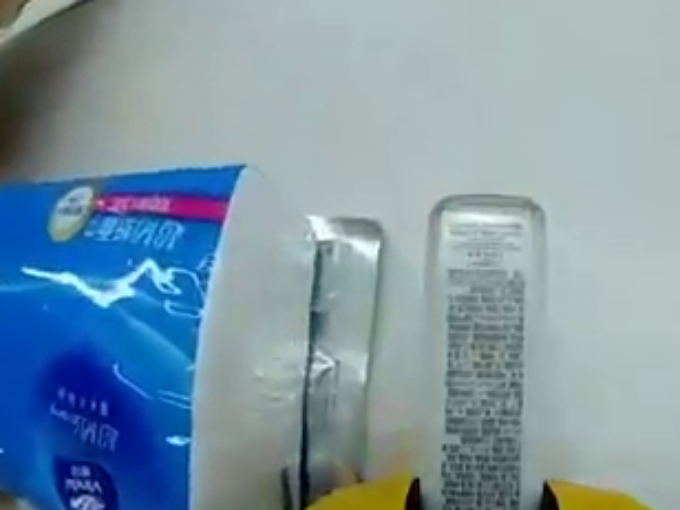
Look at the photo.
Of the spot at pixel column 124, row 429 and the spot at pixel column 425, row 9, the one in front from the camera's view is the spot at pixel column 124, row 429.
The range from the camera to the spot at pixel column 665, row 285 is 4.3 in.
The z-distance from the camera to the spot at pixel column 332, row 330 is 5.4 in.
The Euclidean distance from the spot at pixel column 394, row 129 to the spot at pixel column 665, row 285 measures 3.9 in.
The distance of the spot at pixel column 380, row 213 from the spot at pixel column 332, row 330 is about 1.5 in.
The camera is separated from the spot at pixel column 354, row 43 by 6.5 in.
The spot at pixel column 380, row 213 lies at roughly 5.6 in from the camera.
